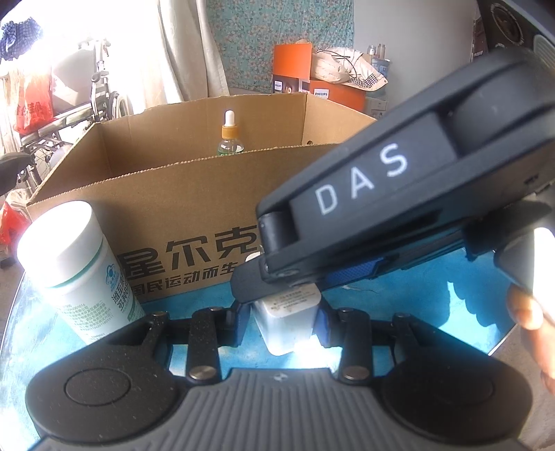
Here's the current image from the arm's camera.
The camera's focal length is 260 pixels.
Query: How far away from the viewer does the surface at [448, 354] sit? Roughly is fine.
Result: 0.06 meters
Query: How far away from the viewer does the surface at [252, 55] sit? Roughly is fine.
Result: 1.63 meters
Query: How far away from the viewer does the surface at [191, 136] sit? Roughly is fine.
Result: 0.33 meters
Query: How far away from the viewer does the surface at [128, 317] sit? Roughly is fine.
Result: 0.13 meters
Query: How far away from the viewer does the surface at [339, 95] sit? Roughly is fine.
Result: 1.34 meters
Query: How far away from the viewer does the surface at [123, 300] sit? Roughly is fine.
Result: 0.13 meters
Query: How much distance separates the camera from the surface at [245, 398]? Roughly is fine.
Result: 0.05 meters
